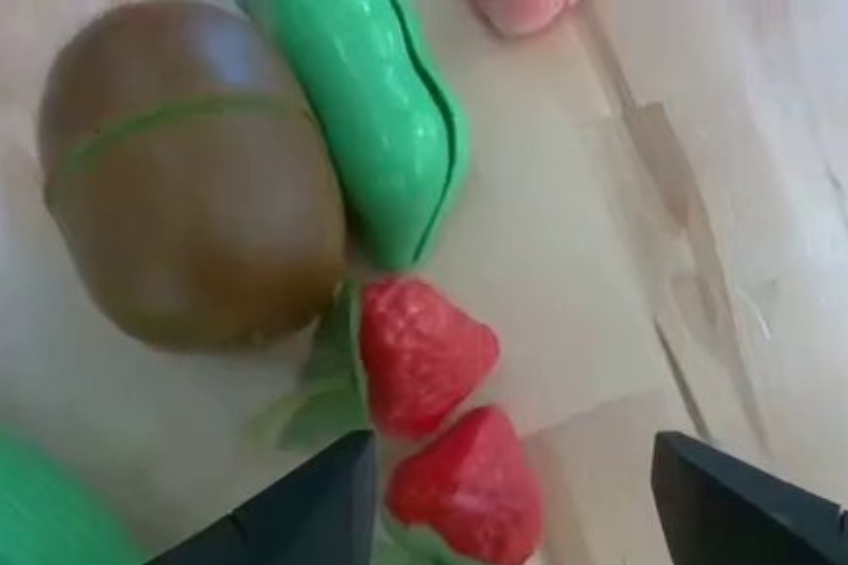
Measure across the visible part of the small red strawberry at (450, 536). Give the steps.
True span ≈ 3.1 cm
Edges: (386, 529), (536, 546)
Span in the image = √((536 - 386)² + (546 - 529)²) = 151 px
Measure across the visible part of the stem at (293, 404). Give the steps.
True span ≈ 2.2 cm
Edges: (249, 437), (331, 378)
Span in the image = √((331 - 249)² + (437 - 378)²) = 101 px
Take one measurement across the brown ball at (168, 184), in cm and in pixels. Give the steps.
True span ≈ 4.6 cm
Edges: (63, 230), (315, 122)
Span in the image = √((315 - 63)² + (230 - 122)²) = 274 px
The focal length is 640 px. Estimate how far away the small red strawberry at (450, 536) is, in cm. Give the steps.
Depth = focal length · true span / span in the image = 640 · 3.1 / 151 = 13.1 cm
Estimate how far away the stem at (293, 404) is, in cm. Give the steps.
Depth = focal length · true span / span in the image = 640 · 2.2 / 101 = 13.9 cm
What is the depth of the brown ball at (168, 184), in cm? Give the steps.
Depth = focal length · true span / span in the image = 640 · 4.6 / 274 = 10.7 cm
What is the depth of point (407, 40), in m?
0.13
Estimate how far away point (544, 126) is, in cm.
15.2
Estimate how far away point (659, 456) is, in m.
0.11
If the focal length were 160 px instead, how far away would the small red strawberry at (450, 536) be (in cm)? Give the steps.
Depth = focal length · true span / span in the image = 160 · 3.1 / 151 = 3.3 cm
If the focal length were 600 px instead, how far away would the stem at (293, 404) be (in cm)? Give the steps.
Depth = focal length · true span / span in the image = 600 · 2.2 / 101 = 13.1 cm
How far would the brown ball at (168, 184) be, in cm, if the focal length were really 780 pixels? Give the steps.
Depth = focal length · true span / span in the image = 780 · 4.6 / 274 = 13.1 cm
